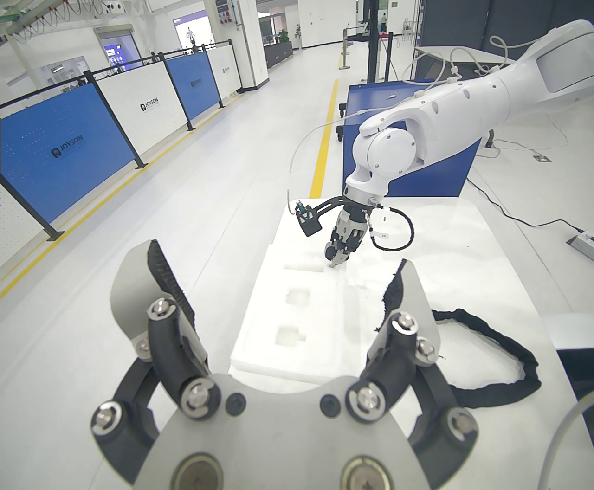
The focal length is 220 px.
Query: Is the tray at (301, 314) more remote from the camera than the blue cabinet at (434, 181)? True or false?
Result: false
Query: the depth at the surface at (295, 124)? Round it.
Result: 3.2 metres
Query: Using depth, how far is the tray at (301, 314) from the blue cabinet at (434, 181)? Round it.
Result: 0.7 metres
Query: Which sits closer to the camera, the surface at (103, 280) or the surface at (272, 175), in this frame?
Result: the surface at (103, 280)
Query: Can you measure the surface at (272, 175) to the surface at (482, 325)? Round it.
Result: 2.1 metres
